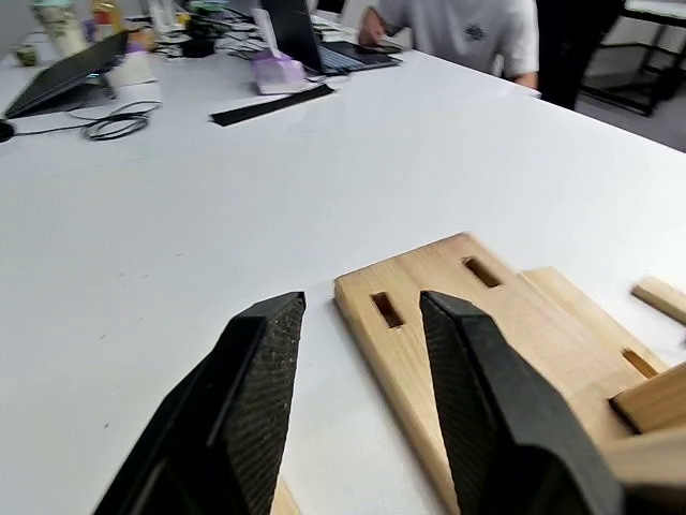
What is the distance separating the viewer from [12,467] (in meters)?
0.191

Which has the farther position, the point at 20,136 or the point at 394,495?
the point at 20,136

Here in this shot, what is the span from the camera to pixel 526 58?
92.9cm

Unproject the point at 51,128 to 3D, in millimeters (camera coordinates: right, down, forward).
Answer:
(-502, -250, 537)

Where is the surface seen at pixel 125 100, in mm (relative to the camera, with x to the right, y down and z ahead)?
(-443, -347, 633)

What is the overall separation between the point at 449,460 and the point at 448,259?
23.3 cm

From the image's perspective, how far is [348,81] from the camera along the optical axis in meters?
0.777

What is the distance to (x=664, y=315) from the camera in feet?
0.933

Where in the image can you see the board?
(450, 291)

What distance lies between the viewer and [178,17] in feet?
3.340

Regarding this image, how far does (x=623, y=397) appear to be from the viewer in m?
0.198

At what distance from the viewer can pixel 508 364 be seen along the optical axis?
0.203 feet

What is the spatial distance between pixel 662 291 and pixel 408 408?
0.900 feet

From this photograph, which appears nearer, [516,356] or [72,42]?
[516,356]

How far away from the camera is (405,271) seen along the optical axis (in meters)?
0.276

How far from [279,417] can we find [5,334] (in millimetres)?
319

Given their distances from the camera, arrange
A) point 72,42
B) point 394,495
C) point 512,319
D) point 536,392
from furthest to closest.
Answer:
point 72,42 > point 512,319 > point 394,495 > point 536,392

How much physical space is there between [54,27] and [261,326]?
1130 mm
